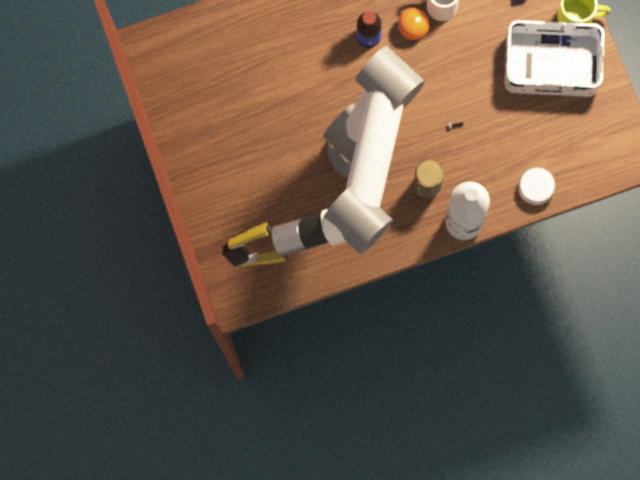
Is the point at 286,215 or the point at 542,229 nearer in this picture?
the point at 286,215

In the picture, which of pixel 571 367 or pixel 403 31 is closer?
pixel 403 31

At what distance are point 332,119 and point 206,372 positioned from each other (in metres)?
1.05

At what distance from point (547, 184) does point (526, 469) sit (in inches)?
41.94

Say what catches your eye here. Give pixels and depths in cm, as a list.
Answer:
- can (536,186): 443.2 cm
- block (235,254): 422.3 cm

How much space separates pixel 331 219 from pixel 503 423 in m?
1.31

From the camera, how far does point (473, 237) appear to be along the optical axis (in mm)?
4448

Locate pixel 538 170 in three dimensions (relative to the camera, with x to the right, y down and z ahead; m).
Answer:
(0.513, -0.163, 4.439)

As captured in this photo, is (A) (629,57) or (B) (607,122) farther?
(A) (629,57)

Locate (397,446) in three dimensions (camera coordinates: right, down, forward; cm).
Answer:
(21.3, 56.8, 519.9)

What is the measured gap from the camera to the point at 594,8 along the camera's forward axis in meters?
4.47

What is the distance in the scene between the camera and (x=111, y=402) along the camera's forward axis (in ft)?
17.18

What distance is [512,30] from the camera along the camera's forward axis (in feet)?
14.79

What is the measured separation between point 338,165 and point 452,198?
1.153ft

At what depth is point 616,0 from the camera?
5421 millimetres

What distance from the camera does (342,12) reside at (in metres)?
4.56

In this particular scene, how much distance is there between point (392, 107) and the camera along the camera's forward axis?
4120mm

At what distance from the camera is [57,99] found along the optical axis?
540.0cm
